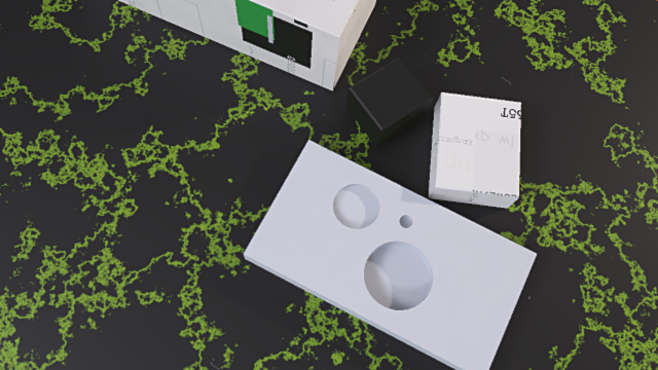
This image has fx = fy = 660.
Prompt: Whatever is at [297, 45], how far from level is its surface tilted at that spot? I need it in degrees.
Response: 90

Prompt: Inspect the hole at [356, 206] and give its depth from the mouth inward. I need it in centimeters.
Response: 0.4

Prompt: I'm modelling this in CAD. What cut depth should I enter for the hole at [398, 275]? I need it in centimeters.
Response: 1.0

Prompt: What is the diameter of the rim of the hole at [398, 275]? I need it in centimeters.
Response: 3.9

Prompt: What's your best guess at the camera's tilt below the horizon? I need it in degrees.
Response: 71

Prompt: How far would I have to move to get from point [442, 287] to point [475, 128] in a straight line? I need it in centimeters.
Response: 9.5

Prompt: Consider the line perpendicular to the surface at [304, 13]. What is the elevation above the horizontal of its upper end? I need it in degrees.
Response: 90

